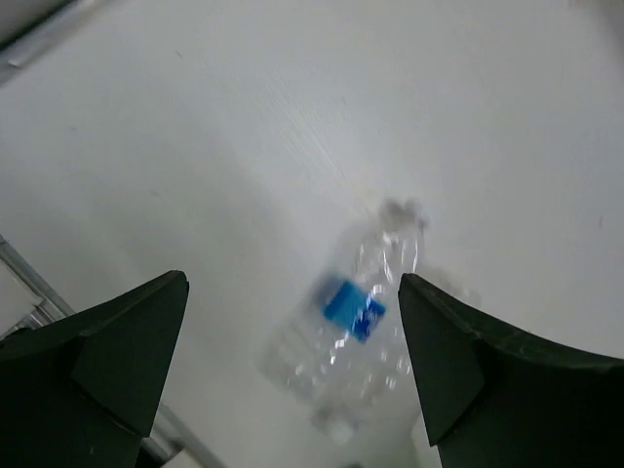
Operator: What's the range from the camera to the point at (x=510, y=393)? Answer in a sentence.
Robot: From where the picture was taken, the point at (x=510, y=393) is about 6.8 centimetres away.
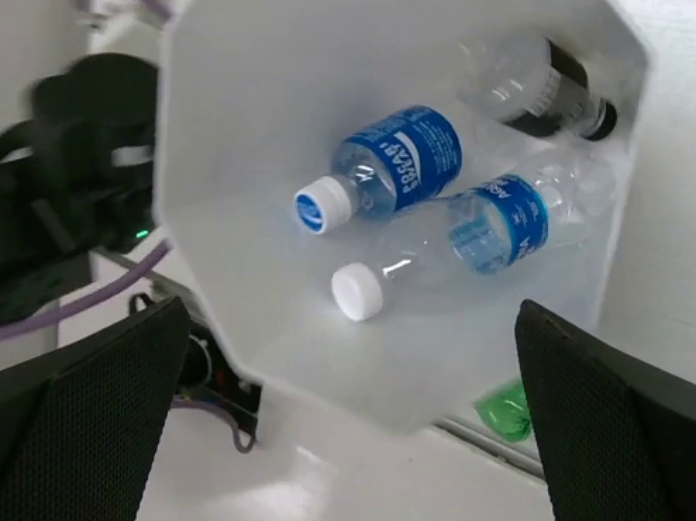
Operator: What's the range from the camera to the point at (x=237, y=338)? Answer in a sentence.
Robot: From where the picture was taken, the point at (x=237, y=338) is about 26.4 centimetres away.
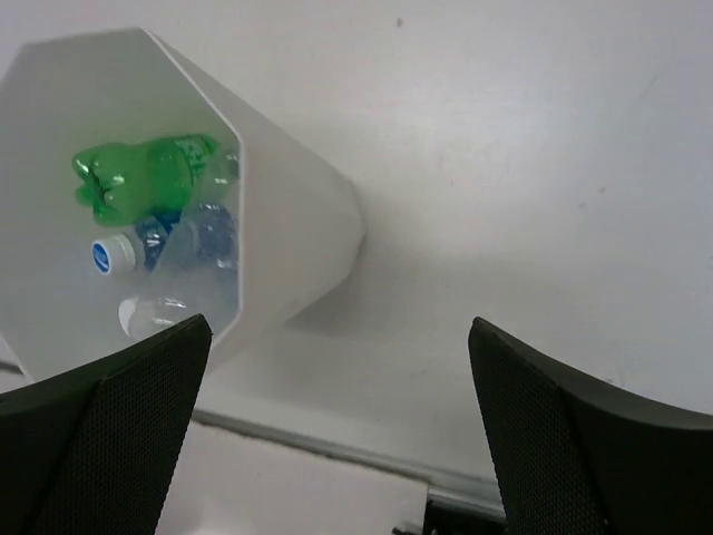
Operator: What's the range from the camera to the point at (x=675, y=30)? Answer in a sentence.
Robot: From where the picture was taken, the point at (x=675, y=30) is about 38.3 centimetres away.
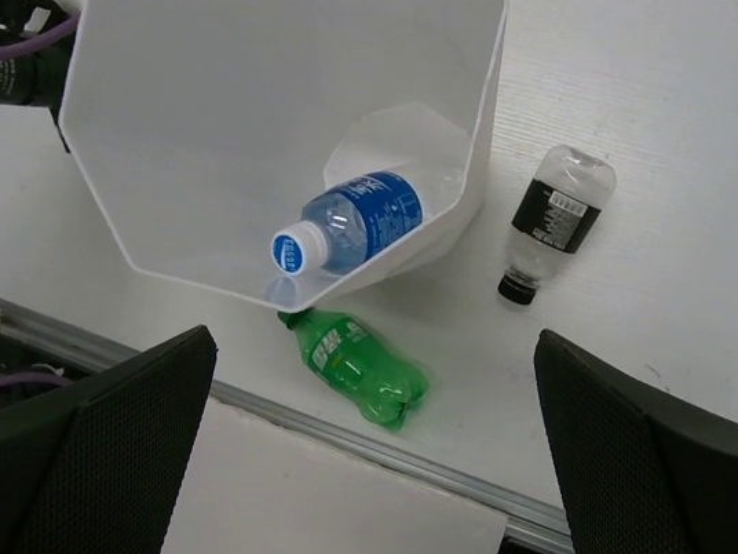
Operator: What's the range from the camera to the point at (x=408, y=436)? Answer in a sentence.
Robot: From where the picture was taken, the point at (x=408, y=436) is about 51.0 centimetres away.
